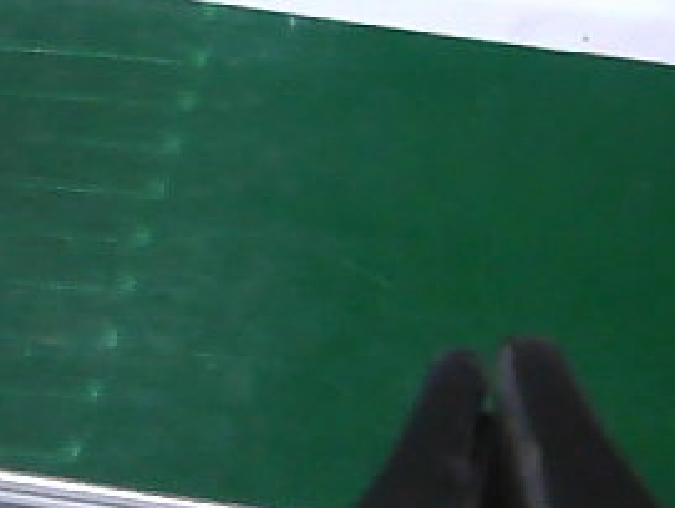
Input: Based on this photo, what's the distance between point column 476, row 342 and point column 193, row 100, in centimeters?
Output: 11.0cm
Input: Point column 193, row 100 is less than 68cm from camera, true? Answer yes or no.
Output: yes
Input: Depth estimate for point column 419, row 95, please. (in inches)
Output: 14.1in
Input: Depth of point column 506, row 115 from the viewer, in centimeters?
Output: 35.2cm
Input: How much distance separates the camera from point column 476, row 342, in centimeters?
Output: 32.3cm
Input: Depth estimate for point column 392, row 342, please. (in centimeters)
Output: 32.4cm
